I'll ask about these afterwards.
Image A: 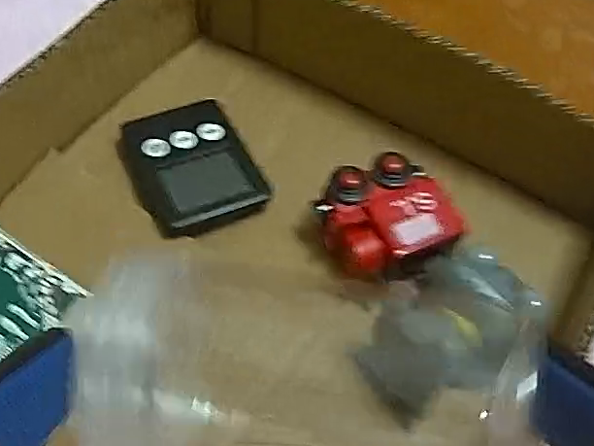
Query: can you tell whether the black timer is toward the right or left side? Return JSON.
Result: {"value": "left"}
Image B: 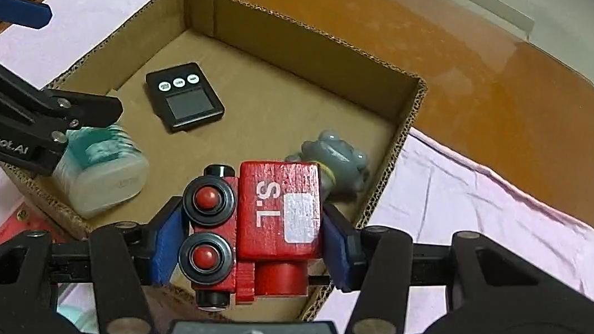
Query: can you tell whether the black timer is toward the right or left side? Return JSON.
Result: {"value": "left"}
